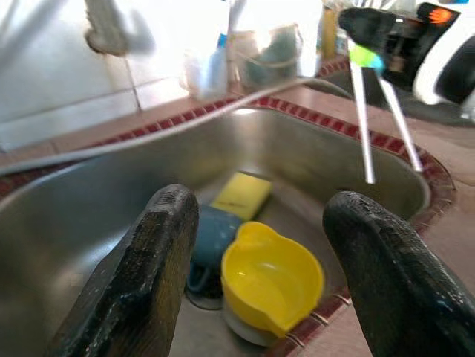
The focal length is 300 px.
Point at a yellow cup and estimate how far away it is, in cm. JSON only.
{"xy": [272, 279], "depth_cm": 34.5}
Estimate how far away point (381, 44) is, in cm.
22.0
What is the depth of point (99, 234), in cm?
41.1
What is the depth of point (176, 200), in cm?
8.9
